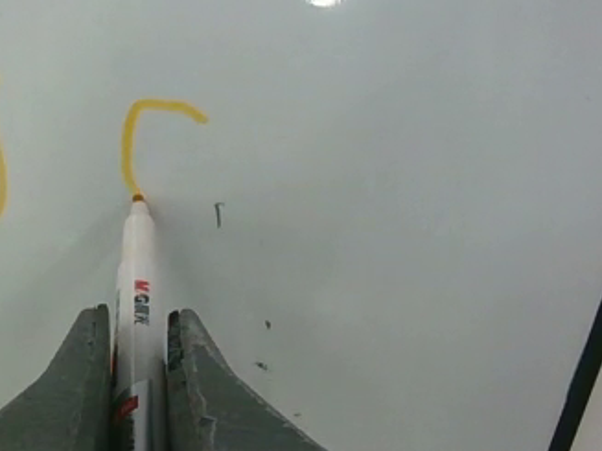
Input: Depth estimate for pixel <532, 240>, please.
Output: 0.215 m
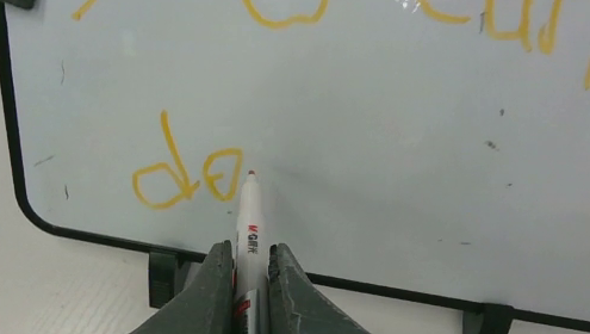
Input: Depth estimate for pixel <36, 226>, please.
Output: 0.253 m
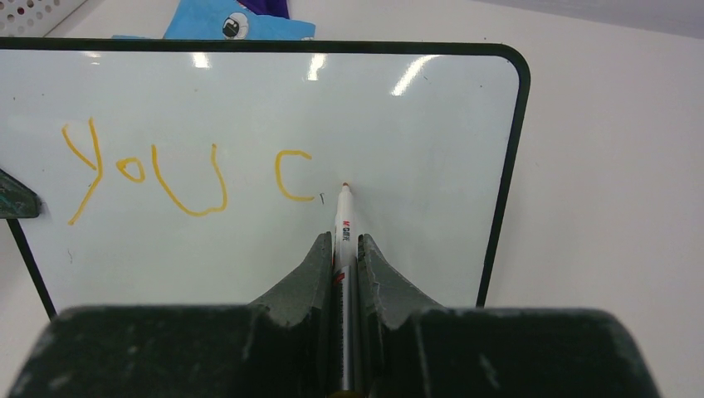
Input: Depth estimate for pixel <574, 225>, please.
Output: 0.343 m
